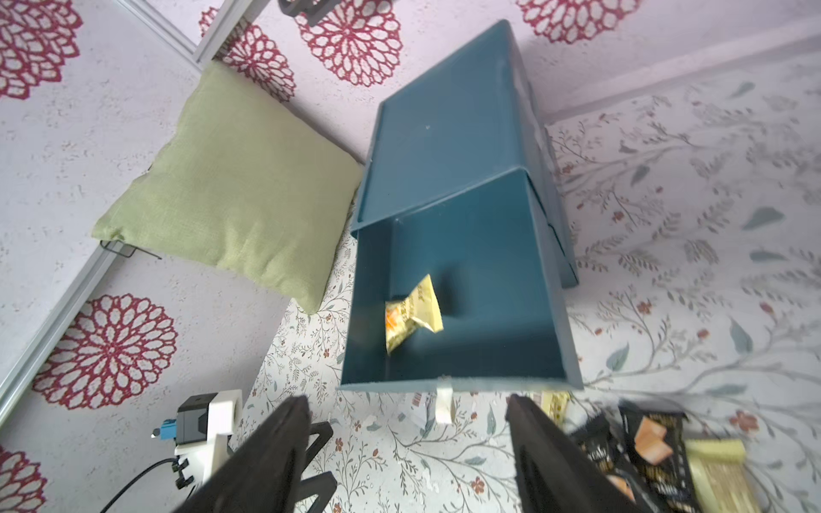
Which way is the black cookie packet near 654,430 from the hand, and how far along each of the hand's axes?

8.6 inches right, 6.2 inches down and 4.0 inches forward

